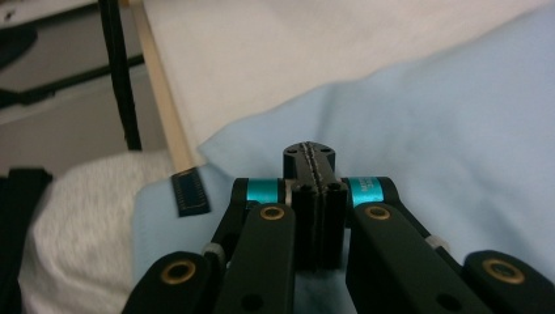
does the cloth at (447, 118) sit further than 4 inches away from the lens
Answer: Yes.
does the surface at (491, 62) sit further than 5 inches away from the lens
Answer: Yes.
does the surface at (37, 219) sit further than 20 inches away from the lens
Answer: No.
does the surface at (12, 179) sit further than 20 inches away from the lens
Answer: No.
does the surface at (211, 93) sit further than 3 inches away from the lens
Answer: Yes.
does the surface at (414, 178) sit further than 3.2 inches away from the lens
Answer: Yes.
